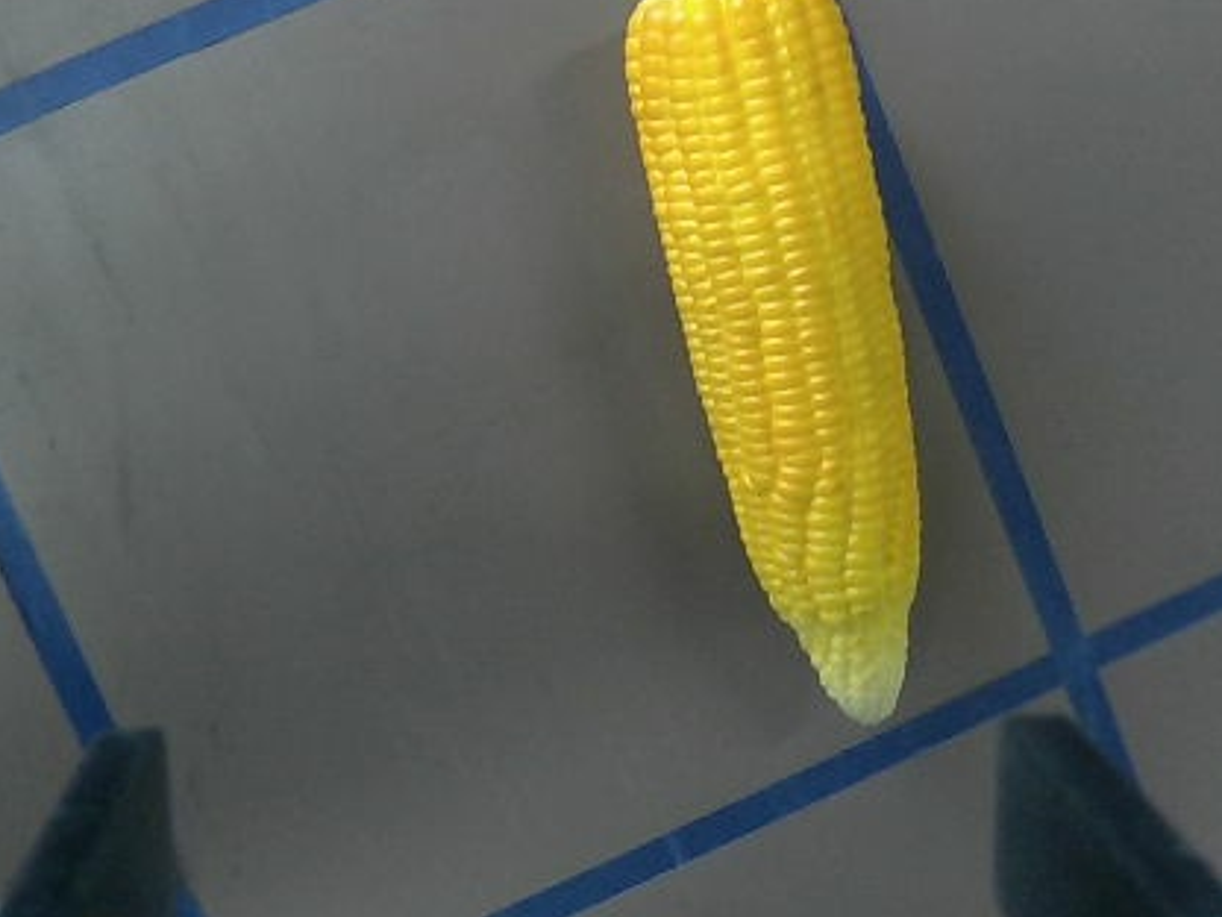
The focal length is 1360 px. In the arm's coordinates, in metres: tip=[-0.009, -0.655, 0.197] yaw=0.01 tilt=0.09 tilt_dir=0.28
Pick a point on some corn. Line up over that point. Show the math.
Corn: pixel (741, 69)
Going straight down, the gripper lands at: (454, 429)
Gap right in the picture ≈ 0.062 m
Gap up in the picture ≈ 0.089 m
Picture right, in the arm's axes = (cos(yaw), sin(yaw)) = (cos(0.01), sin(0.01)) = (1.000, 0.010)
Picture up, in the arm's axes = (-sin(yaw), cos(yaw)) = (-0.010, 1.000)
Move = gap right · picture right + gap up · picture up = 0.062 · (1.000, 0.010) + 0.089 · (-0.010, 1.000) = (0.061, 0.090) m
Goal = tip + move = (-0.009, -0.655) + (0.061, 0.090) = (0.052, -0.565) m
Distance to move = √(0.061² + 0.090²) = 0.109 m
Lined up to begin with (within 0.02 m)? 0.109 ≥ 0.02, so no
